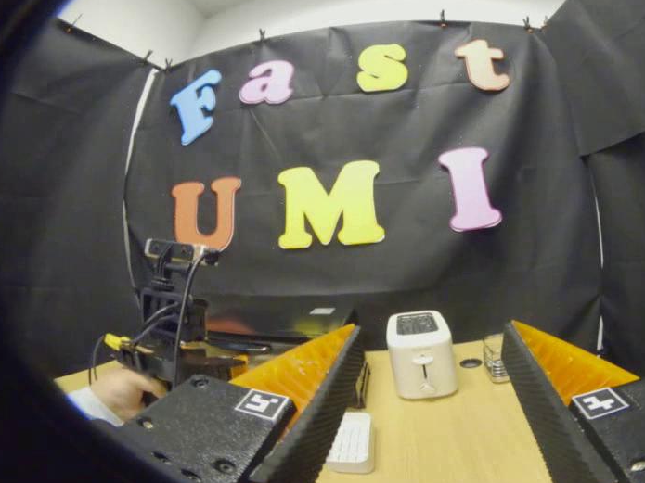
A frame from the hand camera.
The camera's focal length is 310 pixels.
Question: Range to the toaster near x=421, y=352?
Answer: 49.6 centimeters

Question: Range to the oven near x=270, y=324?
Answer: 61.8 centimeters

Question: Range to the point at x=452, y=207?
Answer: 86.3 centimeters

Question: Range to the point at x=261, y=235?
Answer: 102.7 centimeters

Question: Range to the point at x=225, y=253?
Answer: 104.5 centimeters

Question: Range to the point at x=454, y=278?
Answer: 86.0 centimeters

